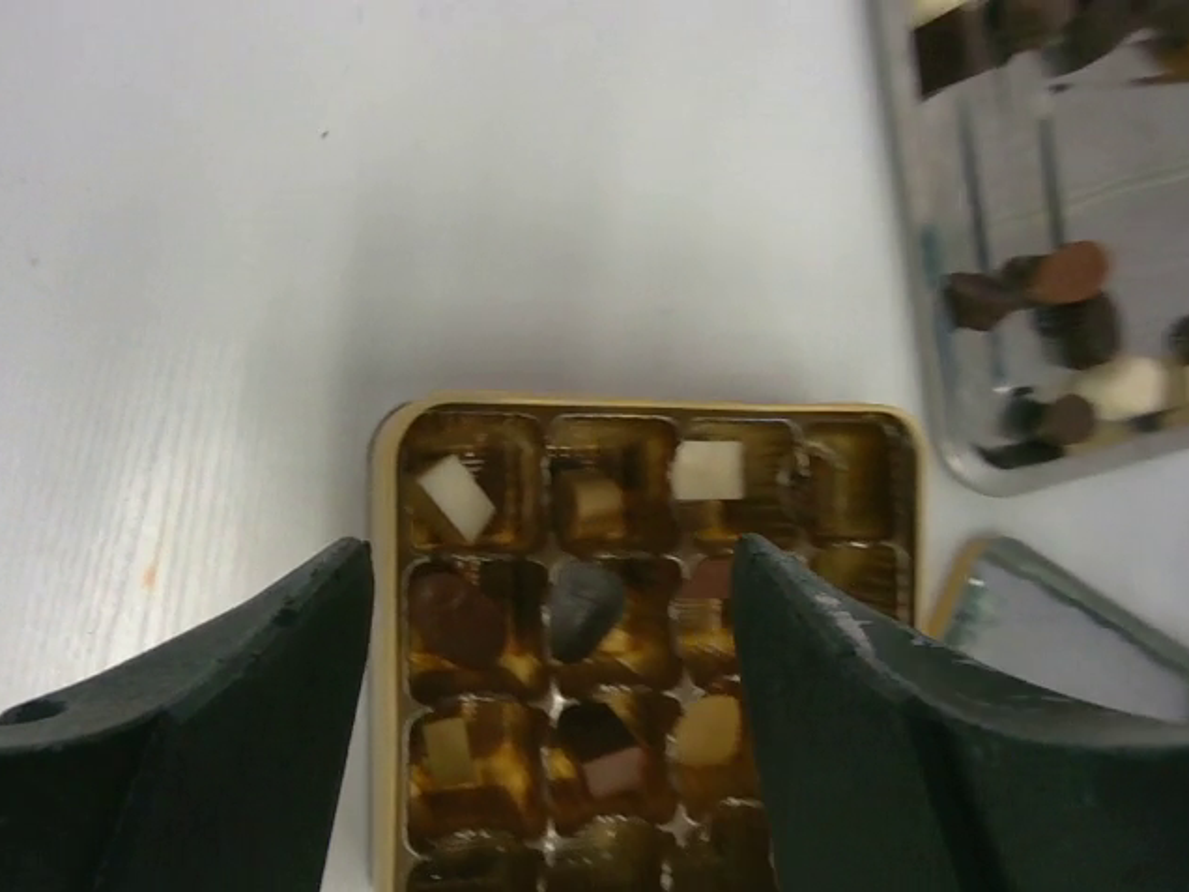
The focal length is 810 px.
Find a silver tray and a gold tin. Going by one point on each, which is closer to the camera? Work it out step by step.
Silver tray: pixel (1184, 172), depth ≈ 38.1 cm
Gold tin: pixel (561, 457), depth ≈ 25.6 cm
Comparison: 25.6 < 38.1
Closer to the camera: gold tin
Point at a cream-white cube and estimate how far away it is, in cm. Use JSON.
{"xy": [709, 462], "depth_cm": 27.2}
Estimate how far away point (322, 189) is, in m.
0.267
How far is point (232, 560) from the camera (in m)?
0.261
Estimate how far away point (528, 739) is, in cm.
25.8
